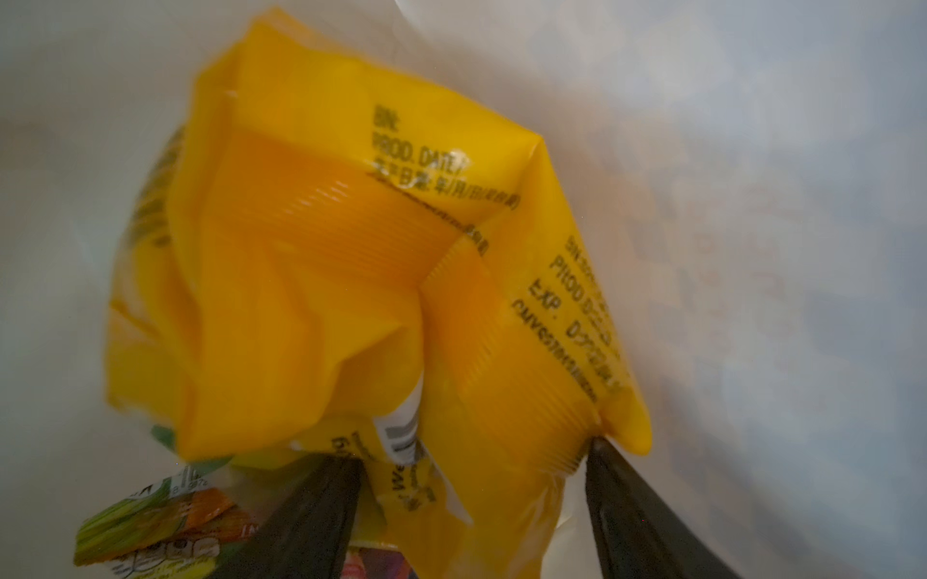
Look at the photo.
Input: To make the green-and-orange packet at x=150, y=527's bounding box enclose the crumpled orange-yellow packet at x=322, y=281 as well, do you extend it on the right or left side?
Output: right
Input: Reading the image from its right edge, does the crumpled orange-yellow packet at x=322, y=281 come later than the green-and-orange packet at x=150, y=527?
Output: no
